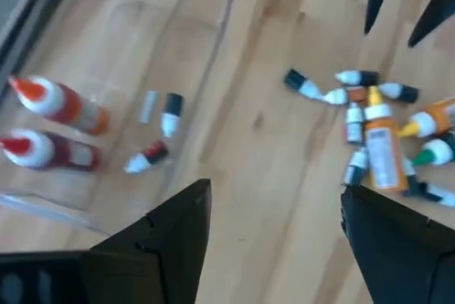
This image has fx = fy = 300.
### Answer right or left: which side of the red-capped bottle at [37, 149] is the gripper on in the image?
right

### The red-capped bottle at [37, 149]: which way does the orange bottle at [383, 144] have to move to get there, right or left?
left

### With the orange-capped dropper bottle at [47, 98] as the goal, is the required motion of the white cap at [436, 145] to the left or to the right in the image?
left

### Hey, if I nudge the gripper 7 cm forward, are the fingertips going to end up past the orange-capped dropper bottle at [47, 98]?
no

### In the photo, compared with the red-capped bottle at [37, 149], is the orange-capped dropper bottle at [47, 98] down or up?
up

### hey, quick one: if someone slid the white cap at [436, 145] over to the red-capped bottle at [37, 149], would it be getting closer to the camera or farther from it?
closer

